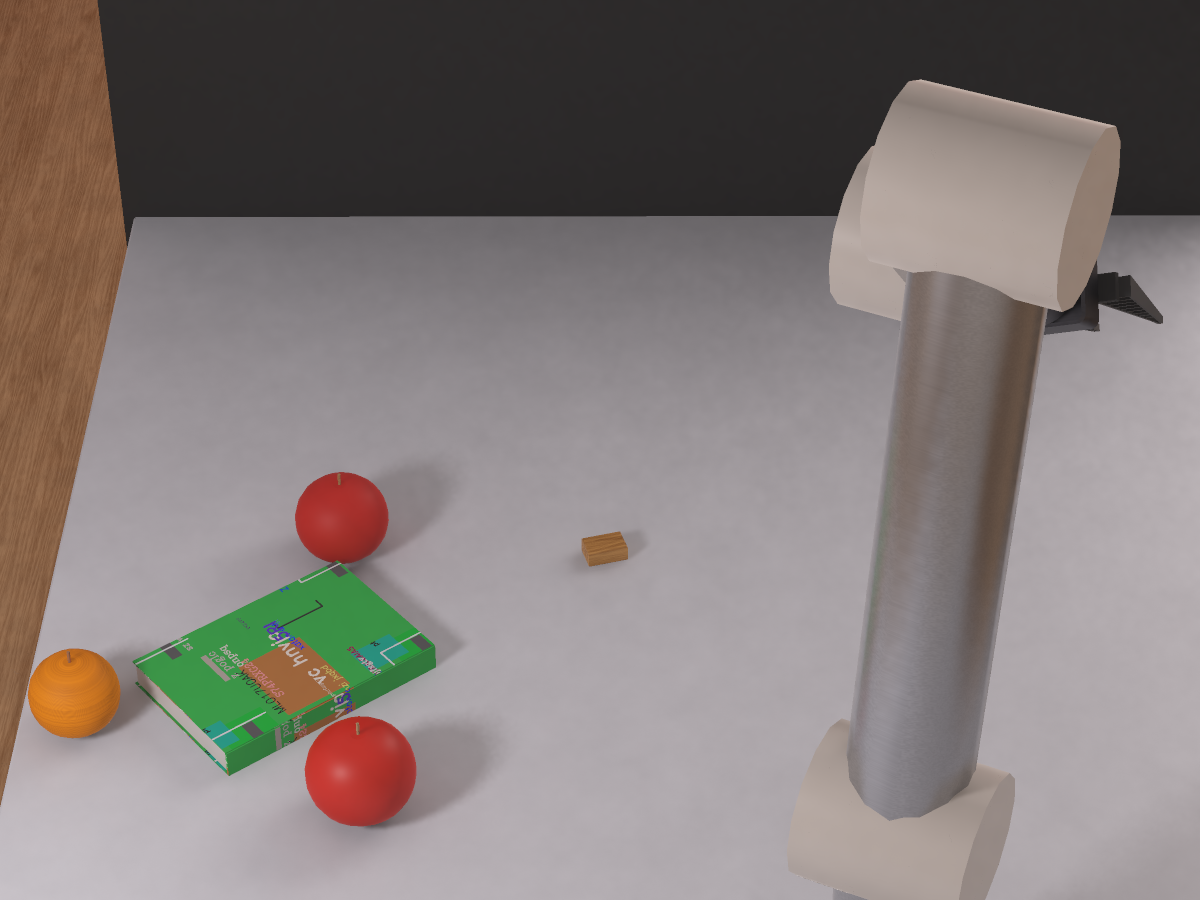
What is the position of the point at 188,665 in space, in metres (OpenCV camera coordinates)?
(-0.322, 0.169, 2.235)

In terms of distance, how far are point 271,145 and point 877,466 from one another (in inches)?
27.02

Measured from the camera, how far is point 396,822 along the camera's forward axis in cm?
213.3

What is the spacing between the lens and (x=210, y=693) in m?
2.210

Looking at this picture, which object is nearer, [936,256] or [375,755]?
[936,256]

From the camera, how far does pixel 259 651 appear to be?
2248mm

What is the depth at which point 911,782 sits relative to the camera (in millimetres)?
1812

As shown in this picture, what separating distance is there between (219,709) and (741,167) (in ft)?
2.784

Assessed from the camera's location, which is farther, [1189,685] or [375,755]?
[1189,685]

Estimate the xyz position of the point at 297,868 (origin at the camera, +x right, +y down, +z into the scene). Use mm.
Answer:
(-222, 307, 2095)

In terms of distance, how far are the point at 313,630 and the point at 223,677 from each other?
0.282ft

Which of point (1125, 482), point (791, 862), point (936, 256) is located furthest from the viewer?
point (1125, 482)

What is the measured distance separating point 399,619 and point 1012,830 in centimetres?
51.3

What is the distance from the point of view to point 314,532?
7.647ft

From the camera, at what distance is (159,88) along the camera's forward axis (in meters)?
2.698

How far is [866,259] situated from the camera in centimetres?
183.2

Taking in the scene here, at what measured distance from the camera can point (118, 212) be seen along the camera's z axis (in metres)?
4.268
